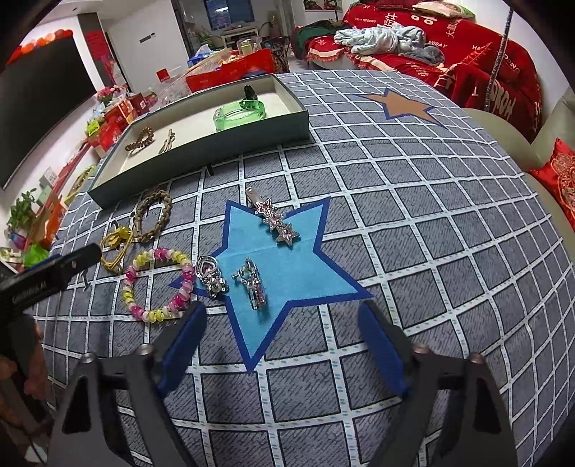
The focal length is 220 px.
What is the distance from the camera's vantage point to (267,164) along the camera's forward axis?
0.685 feet

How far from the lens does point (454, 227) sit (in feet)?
0.472

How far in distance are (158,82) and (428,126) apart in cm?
101.0

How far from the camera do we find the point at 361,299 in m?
0.129

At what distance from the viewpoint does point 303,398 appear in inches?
4.04

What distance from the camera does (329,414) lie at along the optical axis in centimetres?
9.5

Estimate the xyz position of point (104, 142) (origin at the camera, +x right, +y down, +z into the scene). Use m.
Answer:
(-1.711, -0.996, 1.438)

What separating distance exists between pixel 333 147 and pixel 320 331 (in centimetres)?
18.0

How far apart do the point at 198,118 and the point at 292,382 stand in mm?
382

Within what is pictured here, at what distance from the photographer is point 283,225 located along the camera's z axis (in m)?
0.159

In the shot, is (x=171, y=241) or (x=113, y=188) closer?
(x=171, y=241)

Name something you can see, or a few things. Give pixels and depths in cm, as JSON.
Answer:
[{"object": "small shiny silver clip", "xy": [254, 283], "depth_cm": 13.2}]

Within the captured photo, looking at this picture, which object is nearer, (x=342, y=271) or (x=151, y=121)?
(x=342, y=271)

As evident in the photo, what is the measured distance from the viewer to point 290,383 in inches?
4.26

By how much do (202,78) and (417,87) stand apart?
69.9cm

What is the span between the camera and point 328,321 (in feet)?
0.410

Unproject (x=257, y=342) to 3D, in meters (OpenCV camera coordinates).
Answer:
(-0.015, 0.058, 0.124)

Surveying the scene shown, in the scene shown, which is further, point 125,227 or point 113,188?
point 113,188
